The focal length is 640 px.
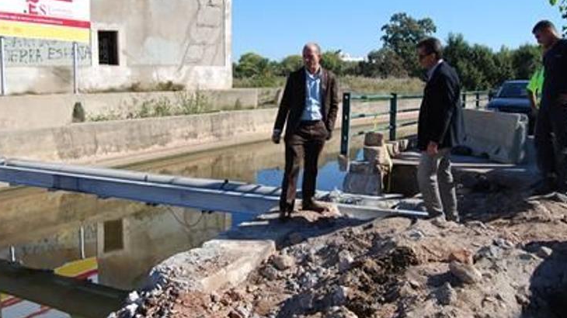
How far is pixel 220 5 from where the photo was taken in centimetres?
2596

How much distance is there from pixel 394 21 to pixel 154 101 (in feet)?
195

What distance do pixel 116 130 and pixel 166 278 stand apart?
1249cm

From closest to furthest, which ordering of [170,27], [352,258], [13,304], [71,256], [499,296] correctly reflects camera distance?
[499,296]
[352,258]
[13,304]
[71,256]
[170,27]

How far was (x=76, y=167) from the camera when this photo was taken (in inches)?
395

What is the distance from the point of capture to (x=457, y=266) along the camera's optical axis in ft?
13.8

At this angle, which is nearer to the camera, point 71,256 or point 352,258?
point 352,258

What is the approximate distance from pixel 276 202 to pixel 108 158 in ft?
32.7

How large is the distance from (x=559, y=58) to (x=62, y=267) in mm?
7009

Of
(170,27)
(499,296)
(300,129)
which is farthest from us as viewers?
(170,27)

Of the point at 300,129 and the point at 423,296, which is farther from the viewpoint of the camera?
the point at 300,129

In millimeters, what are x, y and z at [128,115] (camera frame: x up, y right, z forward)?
(1349, -4765, 19551)

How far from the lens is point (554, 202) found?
6380 millimetres

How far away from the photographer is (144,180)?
9046 mm

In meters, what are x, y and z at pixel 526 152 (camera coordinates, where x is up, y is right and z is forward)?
(0.12, 4.55, 12.04)

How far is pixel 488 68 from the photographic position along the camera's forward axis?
46375mm

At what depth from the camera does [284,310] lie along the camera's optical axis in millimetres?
4413

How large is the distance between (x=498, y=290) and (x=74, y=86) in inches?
737

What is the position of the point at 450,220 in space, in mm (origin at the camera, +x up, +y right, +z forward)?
(-565, 1532, 5894)

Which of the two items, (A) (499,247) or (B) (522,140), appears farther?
(B) (522,140)

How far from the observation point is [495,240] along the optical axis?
4.91 meters

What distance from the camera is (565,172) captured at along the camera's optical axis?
659 cm

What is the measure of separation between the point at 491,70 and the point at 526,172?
39.9m
